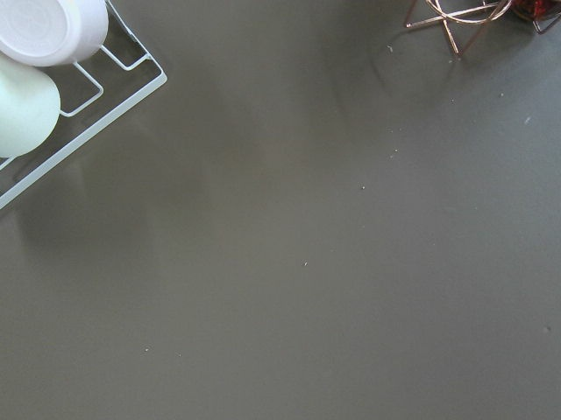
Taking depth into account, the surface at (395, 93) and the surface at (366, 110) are 34mm apart.
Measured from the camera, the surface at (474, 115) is 399mm away.
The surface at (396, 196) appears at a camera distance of 388mm.
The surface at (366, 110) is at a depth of 401mm.
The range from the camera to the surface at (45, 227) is 387mm.
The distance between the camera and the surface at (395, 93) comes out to 403mm.
